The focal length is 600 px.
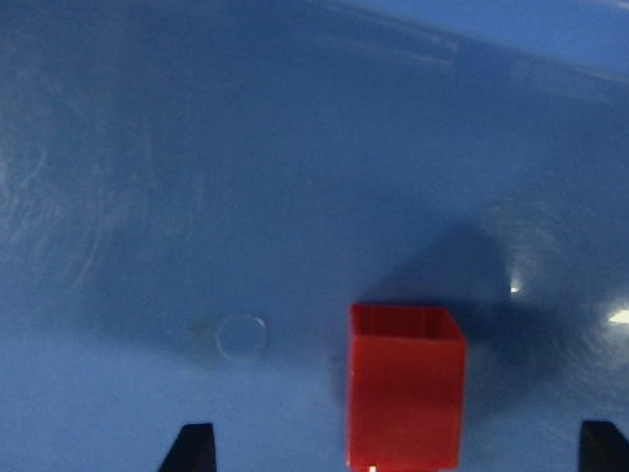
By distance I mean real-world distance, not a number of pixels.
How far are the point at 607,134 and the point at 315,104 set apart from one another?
92 mm

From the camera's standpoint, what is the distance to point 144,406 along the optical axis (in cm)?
20.1

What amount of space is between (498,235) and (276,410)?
0.09 meters

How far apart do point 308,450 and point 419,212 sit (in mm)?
88

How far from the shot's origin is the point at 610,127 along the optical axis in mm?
182

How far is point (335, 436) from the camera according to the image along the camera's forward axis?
7.94 inches

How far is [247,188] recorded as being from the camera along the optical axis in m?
0.19

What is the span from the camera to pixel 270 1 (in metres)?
0.18

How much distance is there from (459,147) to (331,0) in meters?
0.06

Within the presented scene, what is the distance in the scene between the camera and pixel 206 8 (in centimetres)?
17.9

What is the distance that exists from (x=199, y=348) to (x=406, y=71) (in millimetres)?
109

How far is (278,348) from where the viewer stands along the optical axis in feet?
0.65

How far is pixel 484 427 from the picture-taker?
0.20 metres

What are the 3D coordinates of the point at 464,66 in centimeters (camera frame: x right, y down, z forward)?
(4.6, -5.2, 18.0)

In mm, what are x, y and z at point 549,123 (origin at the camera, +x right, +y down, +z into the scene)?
(74, -35, 182)

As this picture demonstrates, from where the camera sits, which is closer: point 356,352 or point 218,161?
point 356,352

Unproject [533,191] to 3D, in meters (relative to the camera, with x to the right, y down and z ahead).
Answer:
(0.070, -0.014, 0.186)

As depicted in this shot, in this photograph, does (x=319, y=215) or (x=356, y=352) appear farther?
(x=319, y=215)

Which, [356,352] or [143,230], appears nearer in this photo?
[356,352]

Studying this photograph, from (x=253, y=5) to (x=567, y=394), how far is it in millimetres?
161

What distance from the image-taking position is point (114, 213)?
19.1cm
